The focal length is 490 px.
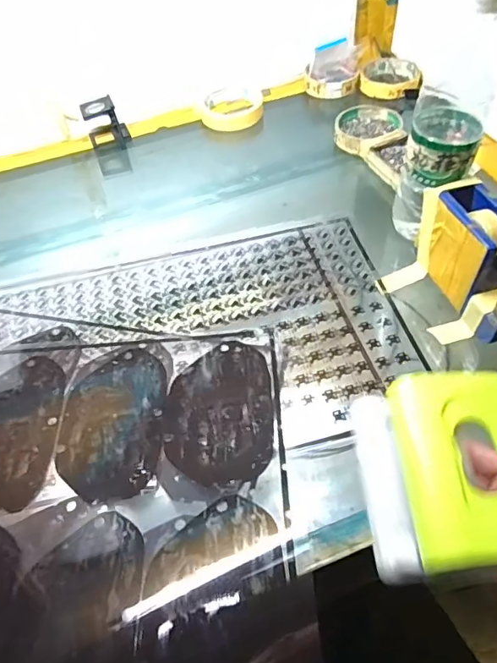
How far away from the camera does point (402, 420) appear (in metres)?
0.274

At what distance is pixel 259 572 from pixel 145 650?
76 millimetres

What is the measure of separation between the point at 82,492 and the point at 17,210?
1.850ft

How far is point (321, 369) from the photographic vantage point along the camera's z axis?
1.389ft

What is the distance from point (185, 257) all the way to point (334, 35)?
1.681 feet

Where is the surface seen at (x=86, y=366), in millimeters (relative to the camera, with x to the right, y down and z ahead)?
(-149, 32, 442)

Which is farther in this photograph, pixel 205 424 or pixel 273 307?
pixel 273 307

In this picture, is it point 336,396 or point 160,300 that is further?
point 160,300

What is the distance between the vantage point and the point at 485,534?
22.9cm

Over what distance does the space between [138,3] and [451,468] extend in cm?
87.2

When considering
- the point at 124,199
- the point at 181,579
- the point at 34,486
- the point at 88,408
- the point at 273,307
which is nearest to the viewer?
the point at 181,579

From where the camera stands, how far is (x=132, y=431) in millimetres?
395

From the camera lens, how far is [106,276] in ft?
1.709

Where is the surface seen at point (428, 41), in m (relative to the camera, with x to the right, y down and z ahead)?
(0.257, -0.414, 0.704)

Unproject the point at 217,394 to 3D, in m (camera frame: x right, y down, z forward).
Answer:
(-0.026, 0.053, 0.409)

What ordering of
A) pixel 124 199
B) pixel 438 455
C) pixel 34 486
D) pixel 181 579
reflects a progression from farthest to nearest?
pixel 124 199, pixel 34 486, pixel 181 579, pixel 438 455

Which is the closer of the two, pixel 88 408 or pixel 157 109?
pixel 88 408

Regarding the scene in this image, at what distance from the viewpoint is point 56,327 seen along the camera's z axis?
0.477 m

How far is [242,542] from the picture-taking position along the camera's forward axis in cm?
30.4

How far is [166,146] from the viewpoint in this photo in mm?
756

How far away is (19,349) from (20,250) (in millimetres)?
425

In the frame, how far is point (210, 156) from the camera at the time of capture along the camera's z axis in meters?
0.810

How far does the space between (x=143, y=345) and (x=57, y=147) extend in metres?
0.424
